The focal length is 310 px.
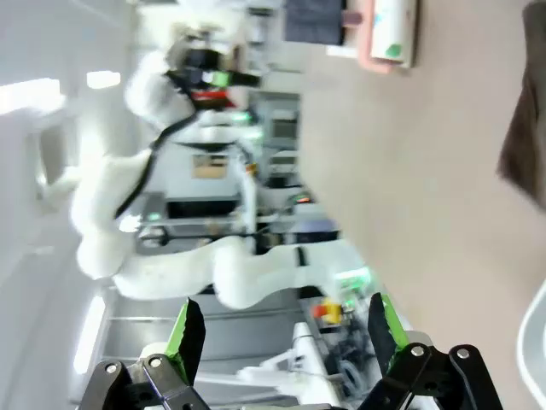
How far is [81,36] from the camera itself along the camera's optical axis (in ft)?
8.784

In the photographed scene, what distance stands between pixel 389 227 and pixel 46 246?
107.64 inches

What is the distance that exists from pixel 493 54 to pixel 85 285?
3.548 m

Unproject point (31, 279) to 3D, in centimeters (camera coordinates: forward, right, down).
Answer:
(185.2, -186.6, 53.7)

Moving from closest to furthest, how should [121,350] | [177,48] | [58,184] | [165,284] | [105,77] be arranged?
1. [177,48]
2. [165,284]
3. [58,184]
4. [121,350]
5. [105,77]

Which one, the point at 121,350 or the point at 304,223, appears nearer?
the point at 304,223

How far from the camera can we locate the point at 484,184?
26.1 centimetres

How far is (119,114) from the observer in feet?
14.268

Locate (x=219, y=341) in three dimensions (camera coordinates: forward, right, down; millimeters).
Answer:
(3331, -605, 1501)

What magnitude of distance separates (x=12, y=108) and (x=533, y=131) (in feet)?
8.743

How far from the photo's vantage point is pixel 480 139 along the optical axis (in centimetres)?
25.9

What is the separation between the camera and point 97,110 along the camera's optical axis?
3435 mm

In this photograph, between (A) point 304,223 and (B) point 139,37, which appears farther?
(B) point 139,37

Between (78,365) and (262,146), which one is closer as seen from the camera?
(262,146)

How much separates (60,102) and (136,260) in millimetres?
2715

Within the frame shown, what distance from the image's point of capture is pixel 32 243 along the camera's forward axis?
1.945 metres

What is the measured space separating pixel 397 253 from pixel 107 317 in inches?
142.31

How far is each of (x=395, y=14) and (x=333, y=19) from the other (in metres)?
0.084

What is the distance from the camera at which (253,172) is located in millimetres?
2350

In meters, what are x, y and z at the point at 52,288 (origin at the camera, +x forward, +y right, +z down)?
(2.158, -1.897, 0.673)

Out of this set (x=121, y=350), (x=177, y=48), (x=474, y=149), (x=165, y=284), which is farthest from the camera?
(x=121, y=350)

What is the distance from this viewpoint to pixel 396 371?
0.087 m

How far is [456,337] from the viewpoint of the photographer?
29.4 cm
